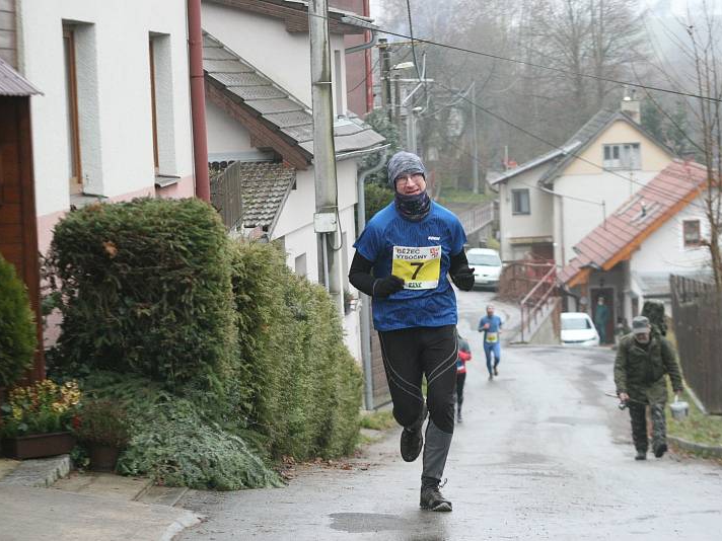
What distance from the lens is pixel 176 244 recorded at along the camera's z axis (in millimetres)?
13217

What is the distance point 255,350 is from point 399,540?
18.7 ft

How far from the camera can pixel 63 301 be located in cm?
1367

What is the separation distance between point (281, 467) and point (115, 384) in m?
3.51

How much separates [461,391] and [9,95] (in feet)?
91.9

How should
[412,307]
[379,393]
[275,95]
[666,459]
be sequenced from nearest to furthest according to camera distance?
[412,307] < [666,459] < [275,95] < [379,393]

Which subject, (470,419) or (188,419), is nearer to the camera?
(188,419)

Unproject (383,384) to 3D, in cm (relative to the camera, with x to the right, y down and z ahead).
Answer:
(53, 263, 4753)

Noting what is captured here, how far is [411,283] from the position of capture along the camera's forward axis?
11.8 metres

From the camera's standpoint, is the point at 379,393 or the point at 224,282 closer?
the point at 224,282

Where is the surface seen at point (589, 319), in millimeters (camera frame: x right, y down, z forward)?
(8567, 1842, 77166)

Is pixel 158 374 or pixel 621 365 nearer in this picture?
pixel 158 374

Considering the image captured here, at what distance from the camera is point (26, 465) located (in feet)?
39.2

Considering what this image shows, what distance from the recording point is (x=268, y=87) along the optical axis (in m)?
38.9

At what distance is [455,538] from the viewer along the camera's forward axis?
10.4 metres

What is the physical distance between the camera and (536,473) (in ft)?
61.3

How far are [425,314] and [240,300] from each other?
3.95m

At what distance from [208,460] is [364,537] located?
107 inches

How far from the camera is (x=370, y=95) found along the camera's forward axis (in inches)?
2465

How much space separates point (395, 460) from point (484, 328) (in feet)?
97.5

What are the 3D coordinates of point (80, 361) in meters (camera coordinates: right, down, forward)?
(-1.86, 0.60, 13.65)

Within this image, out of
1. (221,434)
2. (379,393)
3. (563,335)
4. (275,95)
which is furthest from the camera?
(563,335)

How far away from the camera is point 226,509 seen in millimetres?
11629
